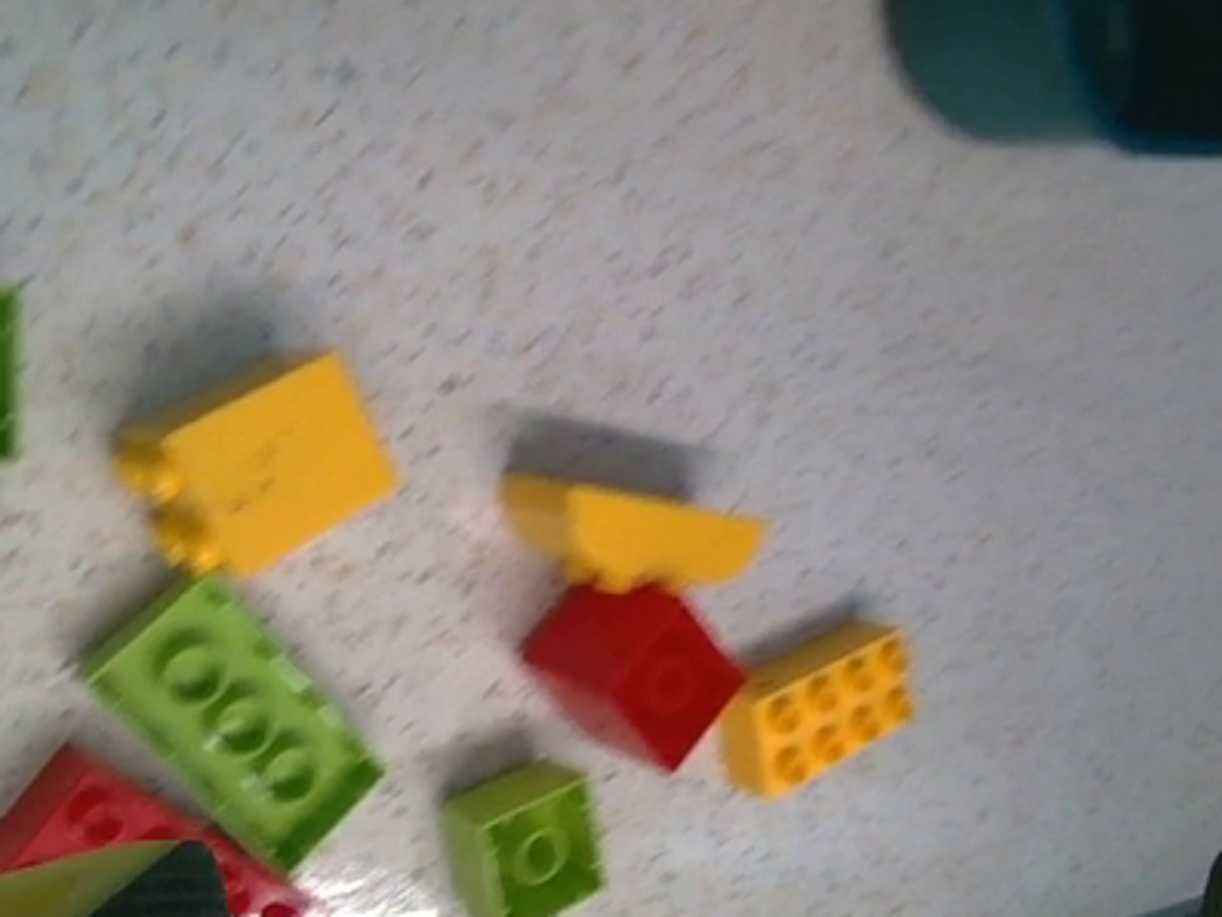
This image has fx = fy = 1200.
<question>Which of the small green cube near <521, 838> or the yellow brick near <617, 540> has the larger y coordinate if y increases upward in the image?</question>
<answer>The yellow brick</answer>
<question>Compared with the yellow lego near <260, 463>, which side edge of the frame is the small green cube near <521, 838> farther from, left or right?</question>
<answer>Left</answer>
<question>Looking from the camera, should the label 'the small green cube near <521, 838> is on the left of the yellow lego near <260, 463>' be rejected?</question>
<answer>Yes</answer>
